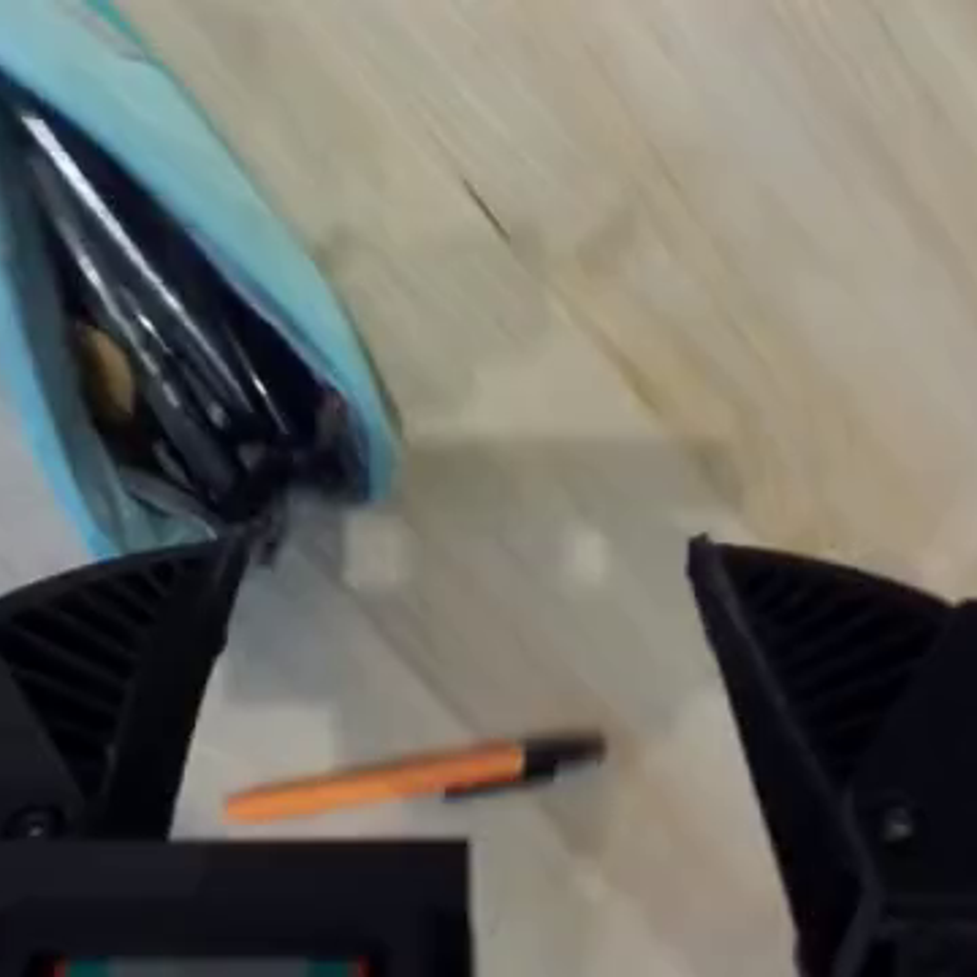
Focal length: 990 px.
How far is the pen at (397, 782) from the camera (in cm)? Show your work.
Real span ≈ 14.6 cm
Edge pixels: (225, 811), (603, 748)
Apparent span = √((603 − 225)² + (811 − 748)²) = 383 px
Depth = focal length × real span ÷ apparent span = 990 × 14.6 ÷ 383 = 37.7 cm
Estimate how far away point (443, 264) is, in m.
0.374
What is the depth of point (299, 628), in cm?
37.6
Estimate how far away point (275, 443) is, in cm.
33.8
